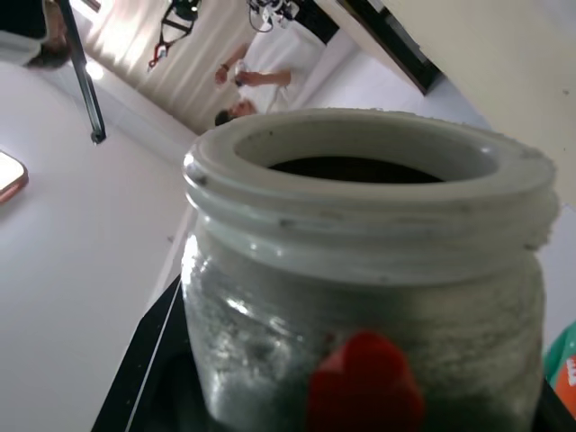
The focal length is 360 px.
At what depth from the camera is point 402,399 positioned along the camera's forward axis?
52 mm

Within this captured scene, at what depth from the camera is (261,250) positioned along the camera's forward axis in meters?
0.057

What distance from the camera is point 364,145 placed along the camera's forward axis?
72 millimetres

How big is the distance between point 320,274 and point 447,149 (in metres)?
0.035

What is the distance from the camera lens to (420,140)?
0.068m

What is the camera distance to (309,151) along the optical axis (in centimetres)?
7.1

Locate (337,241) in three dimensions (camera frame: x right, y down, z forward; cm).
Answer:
(0.8, 0.4, 5.5)

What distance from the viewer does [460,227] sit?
0.185 ft

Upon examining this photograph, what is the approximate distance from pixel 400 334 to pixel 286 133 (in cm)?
4.0

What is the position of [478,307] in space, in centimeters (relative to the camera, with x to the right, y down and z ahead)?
(3.1, 1.5, 5.7)

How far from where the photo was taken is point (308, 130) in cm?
6.8

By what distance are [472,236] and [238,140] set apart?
4.3 cm

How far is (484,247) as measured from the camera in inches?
2.30

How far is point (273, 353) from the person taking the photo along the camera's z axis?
0.056 metres

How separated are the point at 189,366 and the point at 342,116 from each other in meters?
0.055

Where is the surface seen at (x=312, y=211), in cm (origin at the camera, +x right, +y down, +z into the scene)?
(0.4, -0.1, 5.5)

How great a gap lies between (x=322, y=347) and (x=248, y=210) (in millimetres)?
24
